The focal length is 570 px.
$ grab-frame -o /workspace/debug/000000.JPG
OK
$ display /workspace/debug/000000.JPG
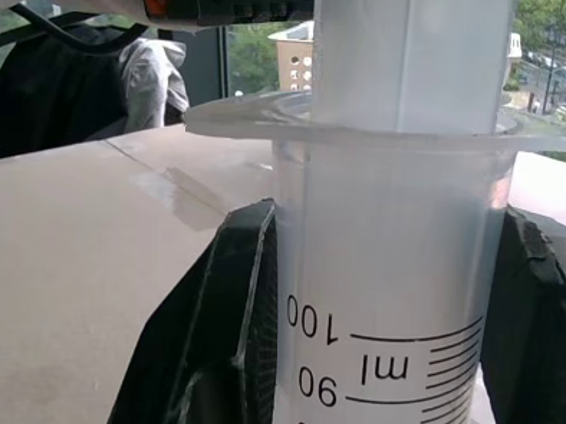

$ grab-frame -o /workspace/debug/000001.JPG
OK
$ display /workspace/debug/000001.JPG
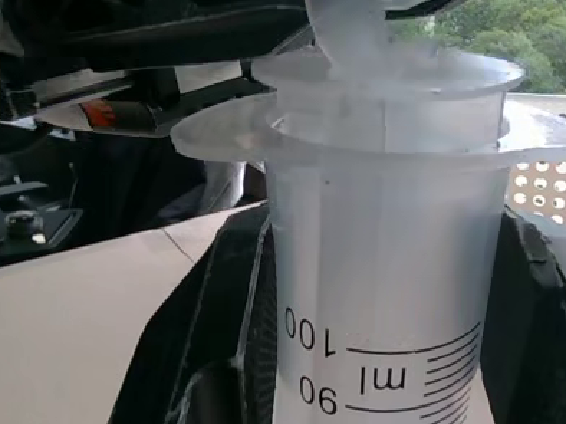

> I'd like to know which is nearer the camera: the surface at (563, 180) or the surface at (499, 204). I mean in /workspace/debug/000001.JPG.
The nearer one is the surface at (499, 204).
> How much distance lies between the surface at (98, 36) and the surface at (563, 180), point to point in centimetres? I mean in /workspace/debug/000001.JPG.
approx 37.3 cm
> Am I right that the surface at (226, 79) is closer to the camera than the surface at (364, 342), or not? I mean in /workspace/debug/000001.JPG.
No.
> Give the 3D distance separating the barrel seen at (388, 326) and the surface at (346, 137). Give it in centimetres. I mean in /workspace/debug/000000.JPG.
Around 2.8 cm, point to point.
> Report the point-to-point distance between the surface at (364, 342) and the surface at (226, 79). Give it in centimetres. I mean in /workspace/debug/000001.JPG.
It's about 8.6 cm.
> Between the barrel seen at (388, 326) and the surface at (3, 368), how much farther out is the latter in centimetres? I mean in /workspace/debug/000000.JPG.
by 22.3 cm
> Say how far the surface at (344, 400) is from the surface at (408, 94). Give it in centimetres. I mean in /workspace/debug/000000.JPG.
I'd say 4.6 cm.
